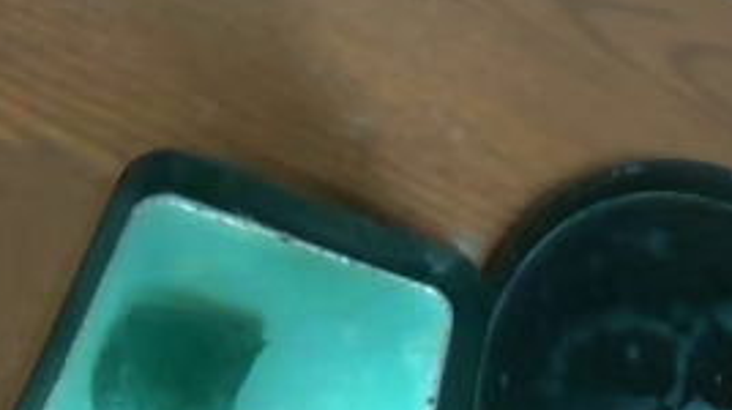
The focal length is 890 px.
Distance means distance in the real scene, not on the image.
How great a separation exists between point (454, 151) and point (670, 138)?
0.538 ft

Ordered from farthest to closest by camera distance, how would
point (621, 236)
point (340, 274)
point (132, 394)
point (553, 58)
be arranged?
point (553, 58) → point (621, 236) → point (340, 274) → point (132, 394)

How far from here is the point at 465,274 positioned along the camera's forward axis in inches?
18.88

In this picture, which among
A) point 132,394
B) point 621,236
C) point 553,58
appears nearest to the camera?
point 132,394

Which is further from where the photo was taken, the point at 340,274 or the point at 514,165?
the point at 514,165

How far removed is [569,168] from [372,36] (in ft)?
0.479

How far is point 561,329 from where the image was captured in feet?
1.608

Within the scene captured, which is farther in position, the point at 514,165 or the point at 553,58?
the point at 553,58

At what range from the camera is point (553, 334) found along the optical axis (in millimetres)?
486

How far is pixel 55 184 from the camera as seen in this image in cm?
44.9

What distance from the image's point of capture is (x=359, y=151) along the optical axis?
0.506m

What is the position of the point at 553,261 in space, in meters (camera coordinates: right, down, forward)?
(0.109, 0.032, 0.507)

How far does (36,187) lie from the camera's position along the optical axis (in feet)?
1.462

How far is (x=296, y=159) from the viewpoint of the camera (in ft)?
1.617

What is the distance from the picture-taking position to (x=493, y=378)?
465mm

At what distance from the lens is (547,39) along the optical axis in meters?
0.586

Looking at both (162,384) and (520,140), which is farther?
(520,140)

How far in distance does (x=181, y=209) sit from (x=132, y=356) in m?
0.076

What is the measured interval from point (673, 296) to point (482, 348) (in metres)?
0.138

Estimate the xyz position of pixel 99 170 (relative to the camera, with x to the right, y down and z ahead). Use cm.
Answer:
(-12.9, -1.7, 45.8)

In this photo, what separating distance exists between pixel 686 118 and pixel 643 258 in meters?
0.127

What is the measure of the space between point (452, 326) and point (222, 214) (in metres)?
0.131

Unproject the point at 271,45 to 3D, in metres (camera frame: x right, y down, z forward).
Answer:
(-0.052, -0.092, 0.520)
